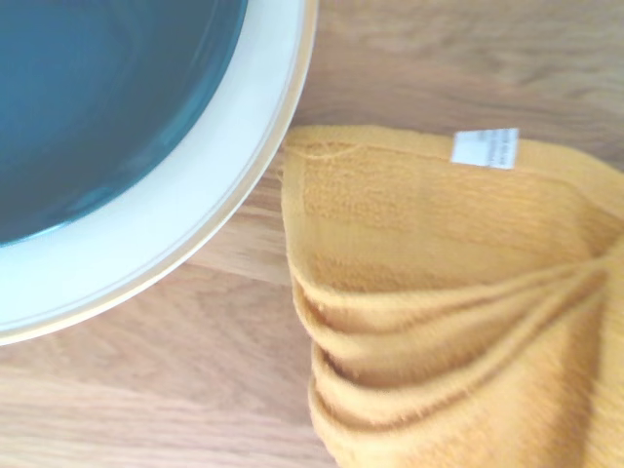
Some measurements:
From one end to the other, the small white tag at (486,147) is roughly 2.6 cm.
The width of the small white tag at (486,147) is 1.5 cm.
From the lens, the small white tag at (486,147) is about 23.8 cm away.
